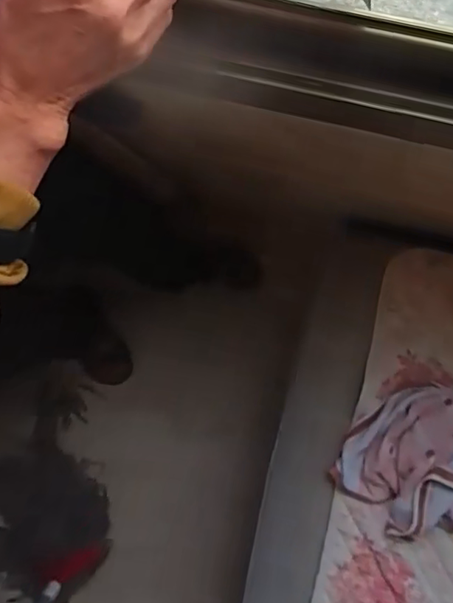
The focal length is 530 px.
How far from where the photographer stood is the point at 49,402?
4.543 ft

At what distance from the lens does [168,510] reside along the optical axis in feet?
4.643

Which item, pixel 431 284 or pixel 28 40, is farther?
pixel 431 284

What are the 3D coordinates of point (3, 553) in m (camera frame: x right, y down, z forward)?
(-0.474, 0.526, 1.432)

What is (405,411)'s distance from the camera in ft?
2.736

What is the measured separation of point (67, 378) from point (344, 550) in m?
0.754

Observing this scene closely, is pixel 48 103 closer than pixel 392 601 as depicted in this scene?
Yes

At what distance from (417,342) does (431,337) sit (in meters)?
0.023

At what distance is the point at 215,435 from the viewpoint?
134.6cm

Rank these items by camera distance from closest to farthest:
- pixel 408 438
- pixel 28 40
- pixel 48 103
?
1. pixel 28 40
2. pixel 48 103
3. pixel 408 438

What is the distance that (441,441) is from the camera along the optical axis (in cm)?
82.1

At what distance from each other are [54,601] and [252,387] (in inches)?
22.82

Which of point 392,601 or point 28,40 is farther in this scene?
point 392,601

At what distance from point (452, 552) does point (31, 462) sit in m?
0.955

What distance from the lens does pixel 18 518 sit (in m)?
1.415

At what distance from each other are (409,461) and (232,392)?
0.602m

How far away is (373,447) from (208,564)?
0.689 m

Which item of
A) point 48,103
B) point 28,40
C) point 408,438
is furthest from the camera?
point 408,438

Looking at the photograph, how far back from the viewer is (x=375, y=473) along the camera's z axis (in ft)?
2.745

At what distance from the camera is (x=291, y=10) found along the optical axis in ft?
1.213

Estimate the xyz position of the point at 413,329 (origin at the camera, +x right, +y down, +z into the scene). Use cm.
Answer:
(31.1, 4.1, 86.4)

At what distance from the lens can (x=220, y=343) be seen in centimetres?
139.2

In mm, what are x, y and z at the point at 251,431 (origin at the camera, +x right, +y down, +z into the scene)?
(73, 279, 1322)
